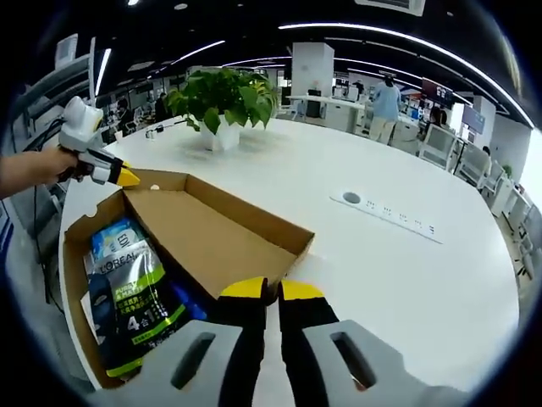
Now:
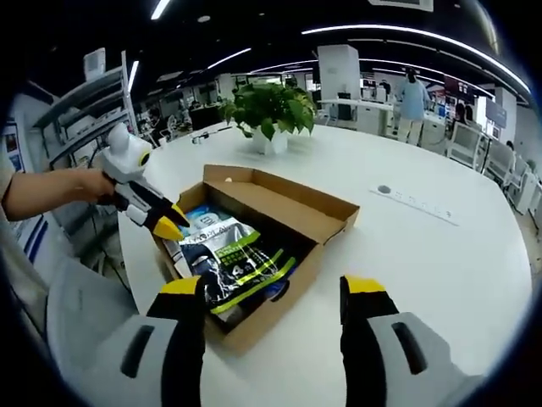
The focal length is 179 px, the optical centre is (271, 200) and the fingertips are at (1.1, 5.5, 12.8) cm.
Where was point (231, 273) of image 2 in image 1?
[126, 327]
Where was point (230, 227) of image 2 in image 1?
[137, 256]
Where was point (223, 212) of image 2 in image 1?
[140, 231]
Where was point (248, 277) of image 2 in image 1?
[144, 337]
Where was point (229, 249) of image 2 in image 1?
[129, 290]
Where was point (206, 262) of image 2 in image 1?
[105, 304]
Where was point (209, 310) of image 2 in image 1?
[105, 371]
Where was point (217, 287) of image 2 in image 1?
[112, 343]
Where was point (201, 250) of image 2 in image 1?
[103, 286]
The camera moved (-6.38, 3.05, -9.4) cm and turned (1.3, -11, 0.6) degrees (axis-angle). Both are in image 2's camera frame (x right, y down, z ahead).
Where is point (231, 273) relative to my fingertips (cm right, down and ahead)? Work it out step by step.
Match in image 1: (126, 327)
Lens distortion: too large to triangulate
Depth ≈ 20.6 cm
Right of the camera ≈ -5.0 cm
Down from the camera ≈ 9.1 cm
Offset = (right, down, depth) - fingertips = (-5.0, 9.1, 20.6) - (1.1, 5.5, 12.8) = (-6.1, 3.6, 7.8) cm
Between the fingers? no
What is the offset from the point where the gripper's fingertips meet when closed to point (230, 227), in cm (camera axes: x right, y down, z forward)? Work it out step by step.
Match in image 1: (137, 256)
Lens distortion: too large to triangulate
Depth ≈ 29.3 cm
Right of the camera ≈ -6.9 cm
Down from the camera ≈ 4.6 cm
Offset = (right, down, depth) - fingertips = (-6.9, 4.6, 29.3) - (1.1, 5.5, 12.8) = (-8.0, -0.9, 16.5) cm
Between the fingers? no
